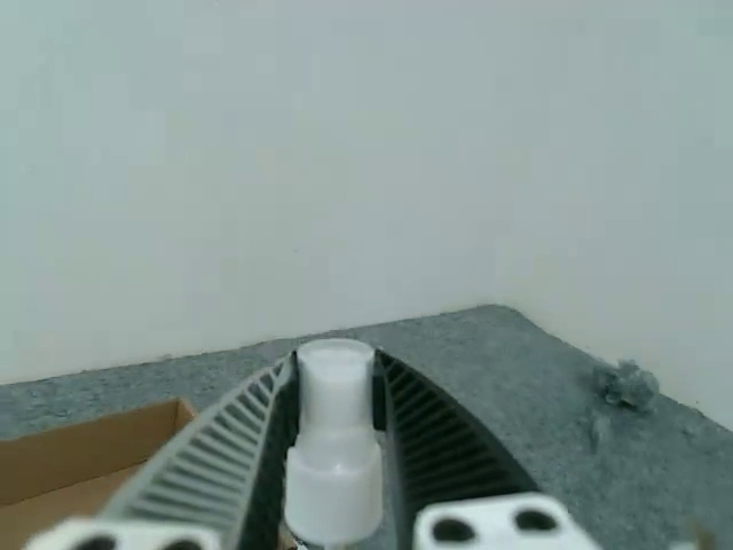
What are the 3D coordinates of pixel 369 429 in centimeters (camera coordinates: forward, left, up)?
(13.2, -0.1, -3.8)

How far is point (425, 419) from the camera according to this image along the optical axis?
10.1cm

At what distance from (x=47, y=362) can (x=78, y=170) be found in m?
0.183

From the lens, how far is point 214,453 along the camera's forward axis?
0.297 ft

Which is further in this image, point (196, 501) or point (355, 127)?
point (355, 127)

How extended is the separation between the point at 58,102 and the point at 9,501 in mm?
287

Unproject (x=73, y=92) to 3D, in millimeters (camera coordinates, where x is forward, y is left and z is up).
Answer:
(402, 226, 145)

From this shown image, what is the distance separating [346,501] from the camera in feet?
0.439

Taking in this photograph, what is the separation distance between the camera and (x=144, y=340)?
52.1cm

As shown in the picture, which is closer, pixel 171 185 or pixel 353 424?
pixel 353 424

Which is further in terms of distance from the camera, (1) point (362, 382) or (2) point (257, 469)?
(1) point (362, 382)

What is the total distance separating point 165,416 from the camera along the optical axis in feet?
1.277

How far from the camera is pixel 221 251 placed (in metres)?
0.521

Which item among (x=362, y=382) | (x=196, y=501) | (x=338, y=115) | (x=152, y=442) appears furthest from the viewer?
(x=338, y=115)

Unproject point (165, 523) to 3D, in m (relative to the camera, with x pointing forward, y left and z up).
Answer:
(0.076, 0.029, -0.036)

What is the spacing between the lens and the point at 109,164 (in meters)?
0.437

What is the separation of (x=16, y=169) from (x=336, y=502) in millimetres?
403

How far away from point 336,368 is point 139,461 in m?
0.320

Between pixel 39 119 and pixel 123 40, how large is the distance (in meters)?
0.089

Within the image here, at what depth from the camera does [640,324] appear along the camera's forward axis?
0.707 m

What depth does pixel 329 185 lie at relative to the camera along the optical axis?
0.561 meters

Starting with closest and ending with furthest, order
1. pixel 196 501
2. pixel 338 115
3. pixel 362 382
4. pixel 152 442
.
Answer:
pixel 196 501 < pixel 362 382 < pixel 152 442 < pixel 338 115
